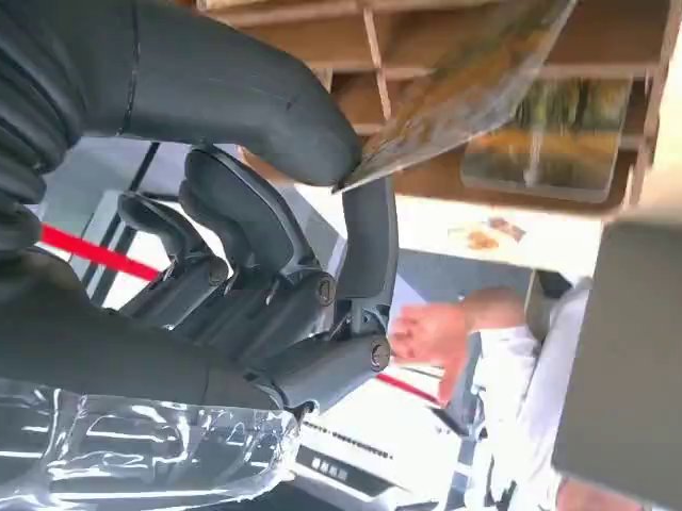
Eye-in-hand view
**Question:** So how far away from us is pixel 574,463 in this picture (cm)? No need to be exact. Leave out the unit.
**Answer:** 32

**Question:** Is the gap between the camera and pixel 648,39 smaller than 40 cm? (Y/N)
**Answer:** Y

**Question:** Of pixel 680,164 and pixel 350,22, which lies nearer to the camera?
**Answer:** pixel 350,22

